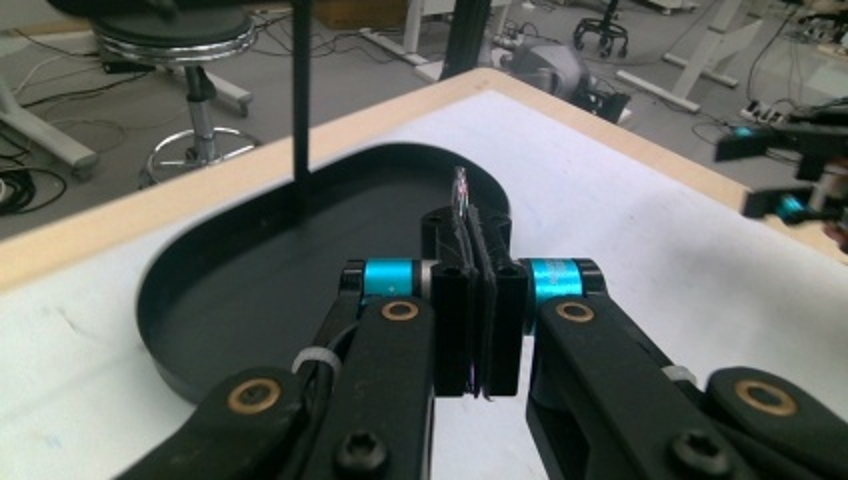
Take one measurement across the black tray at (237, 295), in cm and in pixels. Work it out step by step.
Real size: about 29.4 cm
Opposite edges: (146, 344), (486, 174)
Size in the image = sqrt((486 - 146)^2 + (344 - 174)^2) = 380 px
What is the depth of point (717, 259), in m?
0.414
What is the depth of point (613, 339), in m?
0.066
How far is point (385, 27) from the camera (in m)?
2.495
